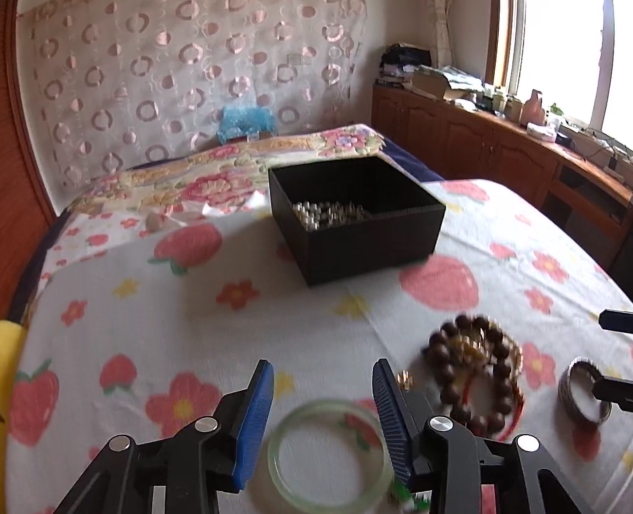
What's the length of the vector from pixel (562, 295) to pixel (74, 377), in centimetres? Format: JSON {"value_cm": 46.3}
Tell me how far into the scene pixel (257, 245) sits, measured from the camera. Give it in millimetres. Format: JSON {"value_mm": 287}
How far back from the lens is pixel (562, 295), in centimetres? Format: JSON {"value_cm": 23.4}
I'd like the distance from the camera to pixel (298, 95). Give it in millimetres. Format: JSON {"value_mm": 1885}
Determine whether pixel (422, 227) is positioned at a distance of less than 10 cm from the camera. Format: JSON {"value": false}
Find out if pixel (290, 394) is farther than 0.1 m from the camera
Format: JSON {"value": true}
